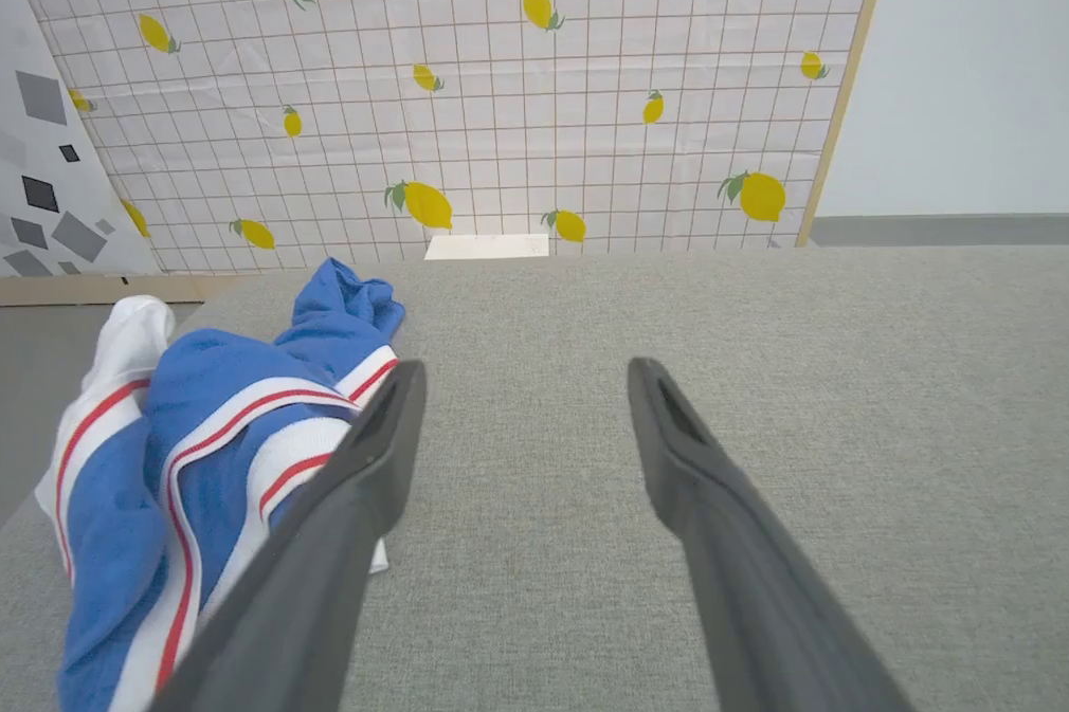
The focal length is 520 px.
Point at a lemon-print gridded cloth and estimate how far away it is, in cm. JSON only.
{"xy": [608, 102], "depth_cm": 76.1}
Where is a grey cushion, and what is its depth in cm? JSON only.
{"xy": [932, 387], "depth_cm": 28.2}
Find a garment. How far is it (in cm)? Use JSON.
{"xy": [207, 419], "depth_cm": 21.9}
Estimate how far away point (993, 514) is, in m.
0.218
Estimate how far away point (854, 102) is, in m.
0.882
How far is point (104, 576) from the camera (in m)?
0.176
